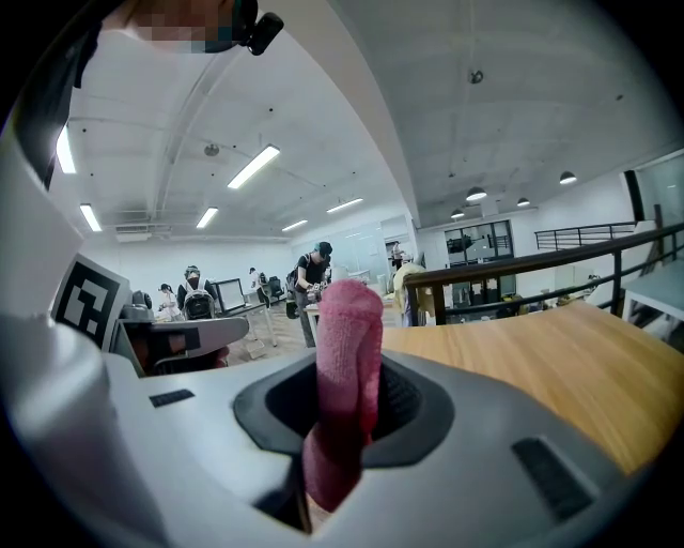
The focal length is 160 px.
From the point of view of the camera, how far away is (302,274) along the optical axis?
180.8cm

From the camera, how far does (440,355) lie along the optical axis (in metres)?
0.504

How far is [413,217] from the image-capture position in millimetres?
4610

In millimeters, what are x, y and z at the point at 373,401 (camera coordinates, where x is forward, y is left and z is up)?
(75, -15, -76)

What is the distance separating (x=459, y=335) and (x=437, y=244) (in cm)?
634.4

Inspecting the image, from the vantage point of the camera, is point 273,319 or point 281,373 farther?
point 273,319

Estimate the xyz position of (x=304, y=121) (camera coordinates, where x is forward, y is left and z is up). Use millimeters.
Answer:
(2171, 754, 2529)

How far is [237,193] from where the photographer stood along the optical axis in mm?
3649

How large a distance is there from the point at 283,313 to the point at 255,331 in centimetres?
133.5

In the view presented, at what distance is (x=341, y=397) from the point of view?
0.243ft

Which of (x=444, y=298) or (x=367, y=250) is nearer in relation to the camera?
(x=444, y=298)

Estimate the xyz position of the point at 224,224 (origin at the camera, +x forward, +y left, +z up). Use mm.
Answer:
(4450, 4027, 1424)

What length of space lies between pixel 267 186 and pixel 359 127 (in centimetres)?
276.9

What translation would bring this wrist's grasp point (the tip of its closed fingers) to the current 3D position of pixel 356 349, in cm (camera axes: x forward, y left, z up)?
(-2.5, -1.2, 0.9)

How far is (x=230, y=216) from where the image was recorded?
4586 millimetres

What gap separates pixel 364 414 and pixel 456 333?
0.753 m

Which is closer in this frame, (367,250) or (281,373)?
(281,373)

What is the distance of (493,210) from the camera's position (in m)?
4.616

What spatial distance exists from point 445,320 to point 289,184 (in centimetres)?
468.4

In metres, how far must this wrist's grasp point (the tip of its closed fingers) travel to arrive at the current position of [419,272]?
0.885

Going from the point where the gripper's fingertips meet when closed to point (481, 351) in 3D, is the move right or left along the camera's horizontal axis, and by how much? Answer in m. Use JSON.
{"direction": "right", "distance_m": 0.491}

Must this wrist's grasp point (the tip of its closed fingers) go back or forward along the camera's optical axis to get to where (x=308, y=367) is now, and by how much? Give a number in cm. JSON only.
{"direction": "back", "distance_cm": 3.0}

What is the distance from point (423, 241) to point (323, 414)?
6.953 meters

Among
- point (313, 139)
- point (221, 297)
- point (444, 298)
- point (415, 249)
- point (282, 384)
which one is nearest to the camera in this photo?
point (282, 384)

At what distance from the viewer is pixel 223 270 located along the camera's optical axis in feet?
14.316

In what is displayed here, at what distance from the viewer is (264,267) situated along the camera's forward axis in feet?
18.398

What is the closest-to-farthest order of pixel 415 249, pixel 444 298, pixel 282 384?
1. pixel 282 384
2. pixel 444 298
3. pixel 415 249
